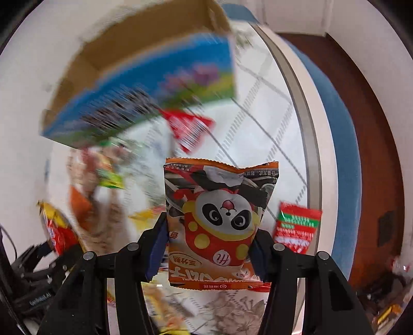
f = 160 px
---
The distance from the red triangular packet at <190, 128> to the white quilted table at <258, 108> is 3.5 inches.
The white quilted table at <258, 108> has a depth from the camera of 7.0 inches.
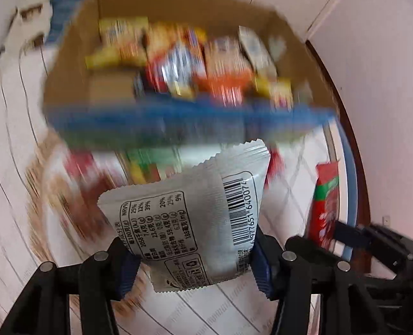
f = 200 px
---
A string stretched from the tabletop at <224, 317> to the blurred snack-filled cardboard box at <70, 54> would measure 16.1 inches.
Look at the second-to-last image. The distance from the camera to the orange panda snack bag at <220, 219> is 3.4 inches.
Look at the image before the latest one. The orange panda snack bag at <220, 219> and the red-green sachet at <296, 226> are 5.3 inches apart.
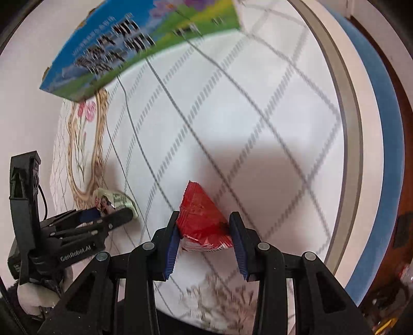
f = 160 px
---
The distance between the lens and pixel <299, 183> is 4.2 inches.
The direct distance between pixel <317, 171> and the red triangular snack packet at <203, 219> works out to 3.7 inches.
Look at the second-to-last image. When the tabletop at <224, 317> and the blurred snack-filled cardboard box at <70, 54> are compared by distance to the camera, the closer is the blurred snack-filled cardboard box.
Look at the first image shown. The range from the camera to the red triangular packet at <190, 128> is 7.7 inches.
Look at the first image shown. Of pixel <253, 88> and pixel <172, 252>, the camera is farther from pixel <253, 88>.
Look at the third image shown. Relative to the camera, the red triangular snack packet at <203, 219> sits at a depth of 4.1 inches.
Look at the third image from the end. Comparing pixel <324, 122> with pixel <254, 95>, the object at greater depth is pixel <254, 95>.
